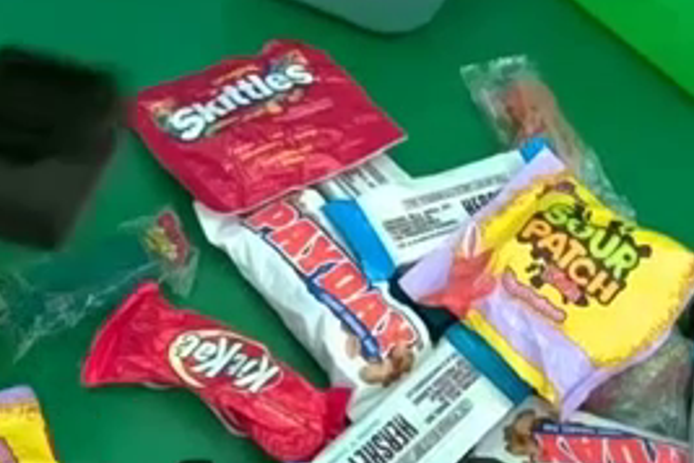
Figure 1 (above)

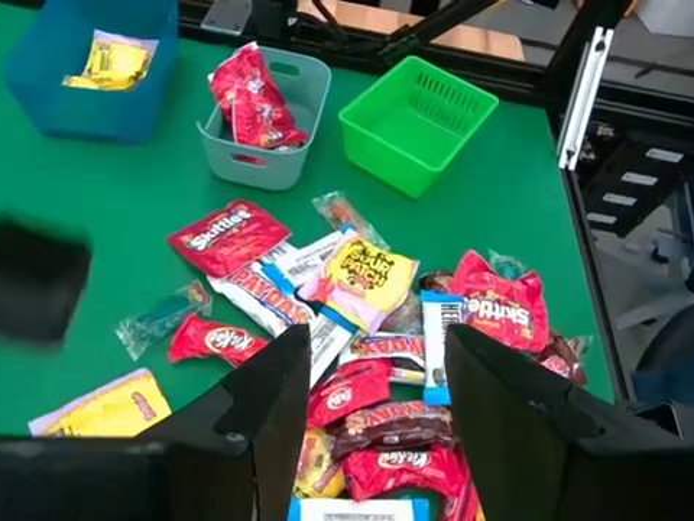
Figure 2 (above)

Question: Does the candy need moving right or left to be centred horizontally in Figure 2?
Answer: Right.

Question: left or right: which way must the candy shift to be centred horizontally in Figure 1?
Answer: Right.

